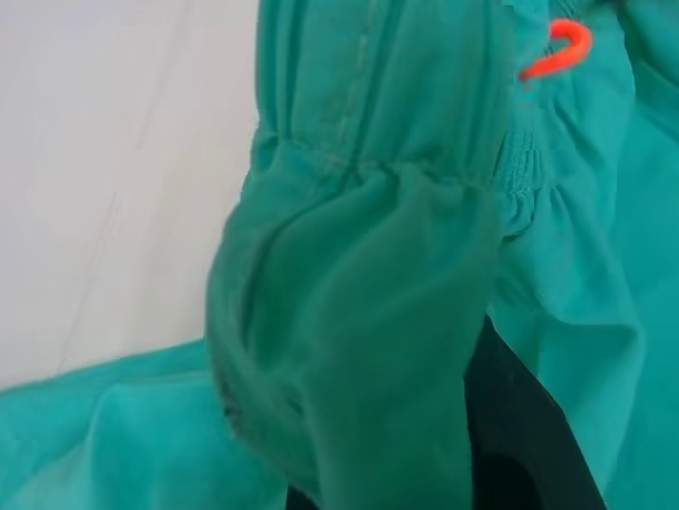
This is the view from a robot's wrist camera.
distance from camera to the spot at (x=176, y=67) (m)?
0.305 meters
How far into the scene is the spot at (x=120, y=185), counting from the camera (m)?
0.272 meters
I want to know how far the spot at (x=677, y=145) is from the camera. Answer in m.
0.191 meters
Give me the depth of the spot at (x=525, y=409). Answer in m.
0.064 meters
Let me check the distance from the spot at (x=677, y=145) to the spot at (x=166, y=56). Answer in m.
0.277 meters
How far back from the spot at (x=317, y=177) is the spot at (x=185, y=185) along the optical axis (m)?
0.198 meters
